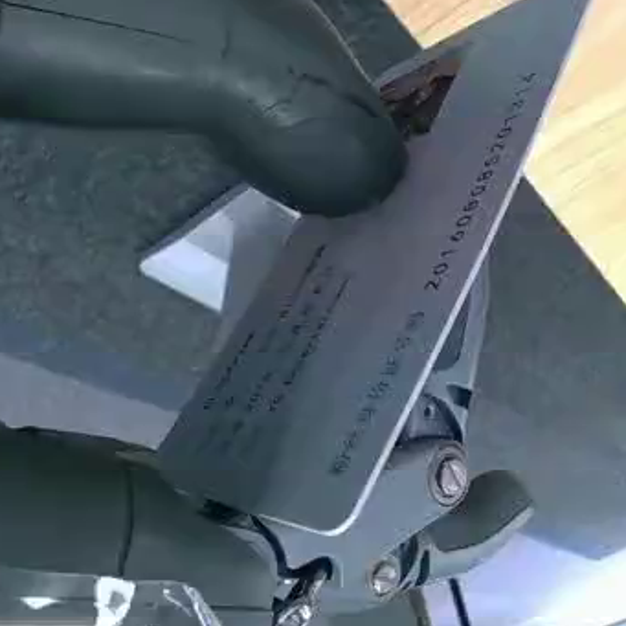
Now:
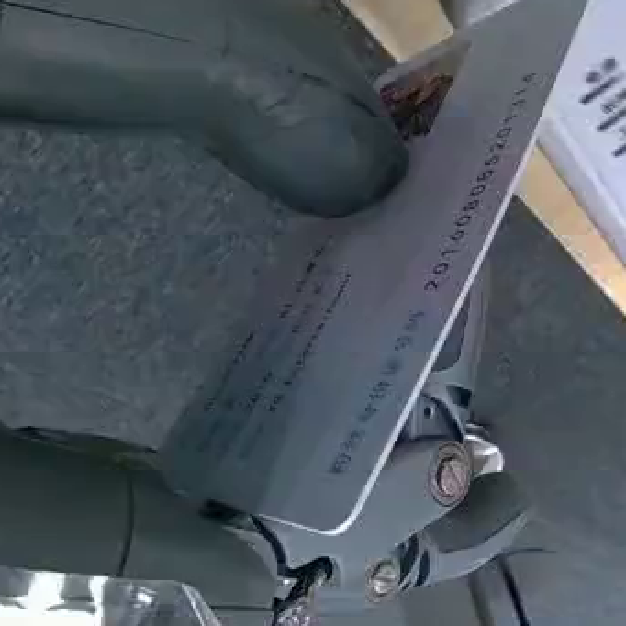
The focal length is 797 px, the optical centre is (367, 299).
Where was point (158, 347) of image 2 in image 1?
[48, 188]
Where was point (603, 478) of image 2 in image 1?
[505, 345]
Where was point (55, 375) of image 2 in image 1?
out of view
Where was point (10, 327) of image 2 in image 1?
out of view
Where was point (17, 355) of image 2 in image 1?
out of view
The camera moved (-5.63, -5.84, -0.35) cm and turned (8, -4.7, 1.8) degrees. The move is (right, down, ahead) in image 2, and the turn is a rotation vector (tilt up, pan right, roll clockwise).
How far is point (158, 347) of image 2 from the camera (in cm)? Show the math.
Match in image 1: (48, 188)
Lens distortion: small
With the camera's turn undone = (48, 188) rotated by (-8, 4.7, -1.8) degrees = (123, 310)
Disparity in y = 310 − 347 = -37 px
Pixels from centre = 310 − 299 = 11 px
Depth = (focal length × move down − pixels from centre × move ahead) / disparity = (797 × (-5.84) − 11 × (-0.35)) / (-37) = (-4654.48 − (-3.85)) / (-37) = -4650.63 / (-37) = 125.7 cm
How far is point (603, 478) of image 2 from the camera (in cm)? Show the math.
Match in image 1: (505, 345)
Lens distortion: small
With the camera's turn undone = (505, 345) rotated by (-8, 4.7, -1.8) degrees = (580, 455)
Disparity in x = 580 − 603 = -23 px
Pixels from centre = 580 − 367 = 213 px
Depth = (focal length × move right − pixels from centre × move ahead) / disparity = (797 × (-5.63) − 213 × (-0.35)) / (-23) = (-4487.11 − (-74.55)) / (-23) = -4412.56 / (-23) = 191.9 cm
